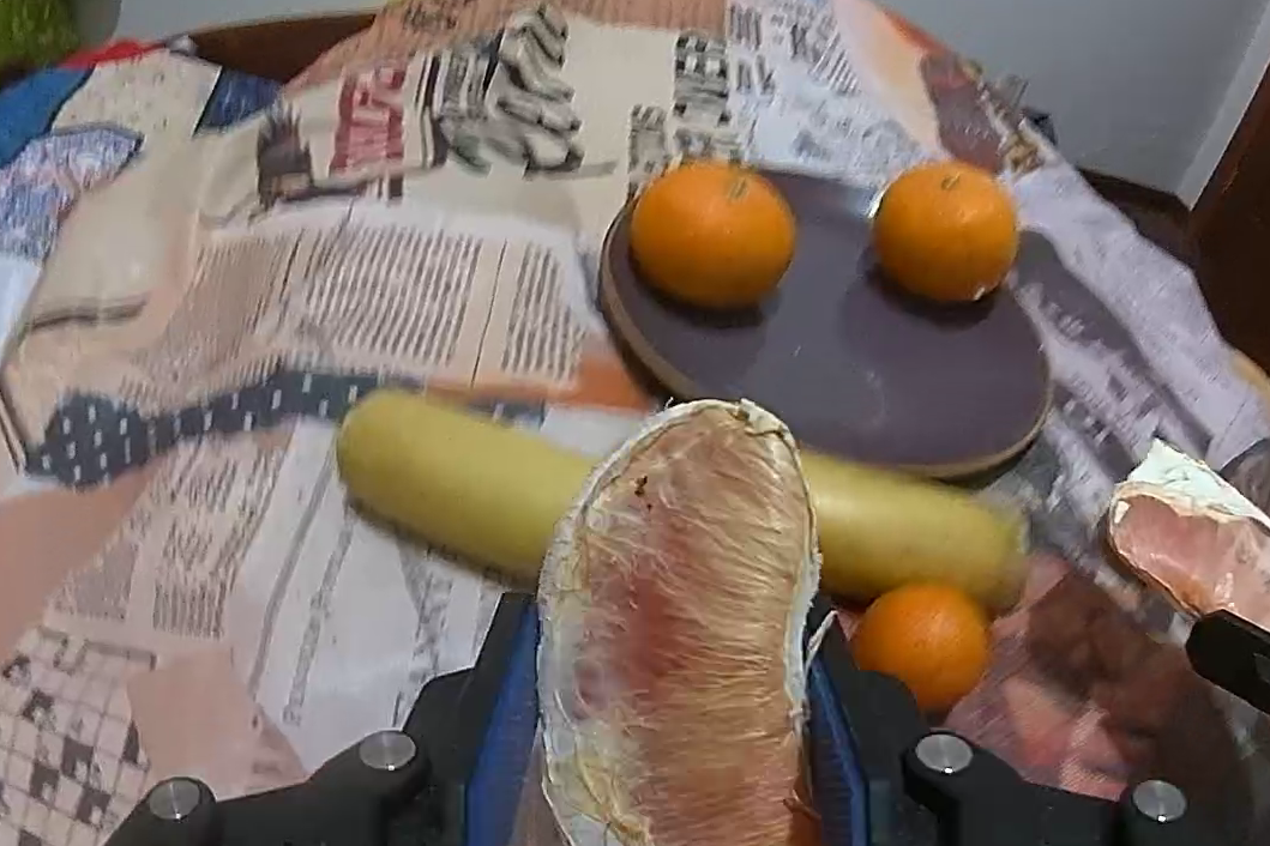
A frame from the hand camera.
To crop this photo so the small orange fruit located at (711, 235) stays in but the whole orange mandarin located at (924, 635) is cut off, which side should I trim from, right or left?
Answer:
right
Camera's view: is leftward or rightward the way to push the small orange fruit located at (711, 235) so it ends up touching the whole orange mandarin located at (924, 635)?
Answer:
rightward
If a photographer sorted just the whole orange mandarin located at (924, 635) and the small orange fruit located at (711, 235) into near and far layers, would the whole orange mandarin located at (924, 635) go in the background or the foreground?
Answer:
the foreground
